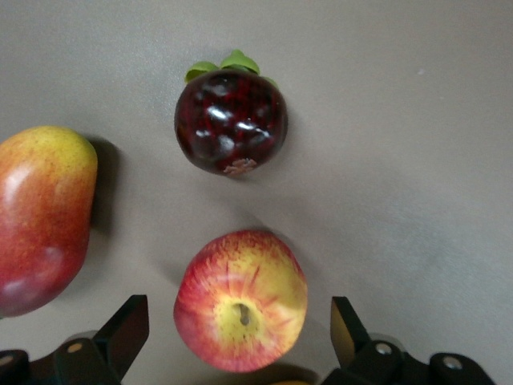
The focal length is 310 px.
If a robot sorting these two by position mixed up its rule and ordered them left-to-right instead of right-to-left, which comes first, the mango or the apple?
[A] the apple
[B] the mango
[B] the mango
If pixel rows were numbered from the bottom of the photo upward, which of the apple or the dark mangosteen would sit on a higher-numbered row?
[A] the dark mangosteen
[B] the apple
[A] the dark mangosteen
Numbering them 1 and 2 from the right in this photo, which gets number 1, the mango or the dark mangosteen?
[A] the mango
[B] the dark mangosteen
[B] the dark mangosteen
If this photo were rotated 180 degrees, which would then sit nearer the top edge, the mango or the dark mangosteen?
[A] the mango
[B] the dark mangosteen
[A] the mango
